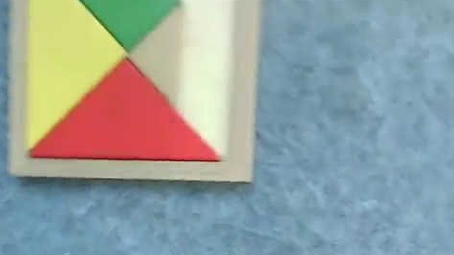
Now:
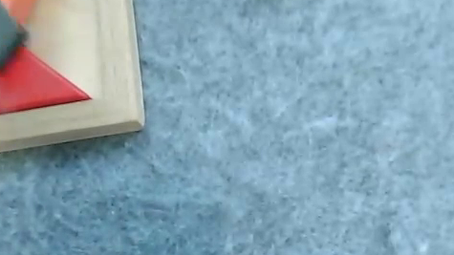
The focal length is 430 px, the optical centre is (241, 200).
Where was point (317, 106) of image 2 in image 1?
[368, 191]
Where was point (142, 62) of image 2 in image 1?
[257, 134]
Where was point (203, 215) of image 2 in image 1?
[280, 246]
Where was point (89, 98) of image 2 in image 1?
[222, 160]
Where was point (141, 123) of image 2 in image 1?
[252, 181]
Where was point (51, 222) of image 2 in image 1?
[182, 232]
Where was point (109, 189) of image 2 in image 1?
[222, 218]
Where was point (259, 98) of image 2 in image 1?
[332, 177]
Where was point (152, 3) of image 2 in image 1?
[271, 93]
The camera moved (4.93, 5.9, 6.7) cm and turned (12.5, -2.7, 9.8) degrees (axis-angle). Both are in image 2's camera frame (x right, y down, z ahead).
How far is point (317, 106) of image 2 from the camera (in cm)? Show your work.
Same point in image 1: (368, 191)
Lens distortion: small
With the camera's turn undone = (368, 191) rotated by (-12.5, 2.7, -9.8) degrees = (397, 262)
Shift in y = 262 - 106 = 156 px
Pixels from centre = 262 - 200 = 62 px
Depth = (focal length · move down - pixels from centre · move ahead) / shift = (430 · 5.9 - 62 · 6.7) / 156 = (2537 - 415.4) / 156 = 2121.6 / 156 = 13.6 cm
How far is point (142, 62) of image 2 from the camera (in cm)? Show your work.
Same point in image 1: (257, 134)
Lens distortion: small
With the camera's turn undone = (257, 134) rotated by (-12.5, 2.7, -9.8) degrees = (274, 224)
Shift in y = 224 - 62 = 162 px
Pixels from centre = 224 - 200 = 24 px
Depth = (focal length · move down - pixels from centre · move ahead) / shift = (430 · 5.9 - 24 · 6.7) / 162 = (2537 - 160.8) / 162 = 2376.2 / 162 = 14.7 cm
